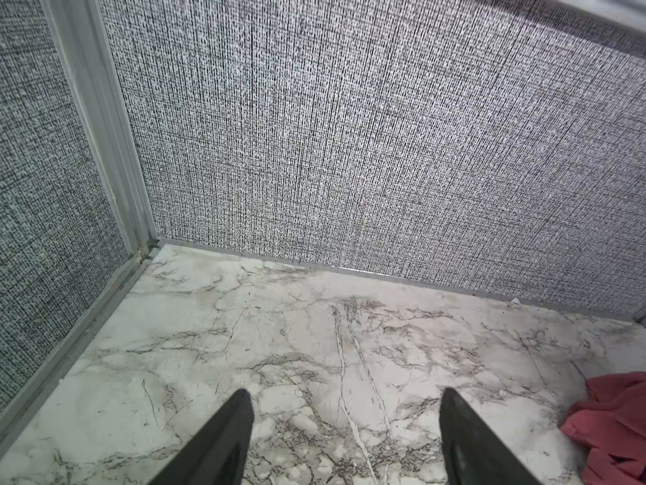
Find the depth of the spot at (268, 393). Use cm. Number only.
36.5
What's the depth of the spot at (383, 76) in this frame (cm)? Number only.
39.5
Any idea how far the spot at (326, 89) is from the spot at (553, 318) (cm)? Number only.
64.8
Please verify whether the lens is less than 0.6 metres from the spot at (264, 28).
Yes.
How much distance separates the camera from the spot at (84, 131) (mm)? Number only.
418
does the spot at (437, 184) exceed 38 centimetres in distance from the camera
Yes.
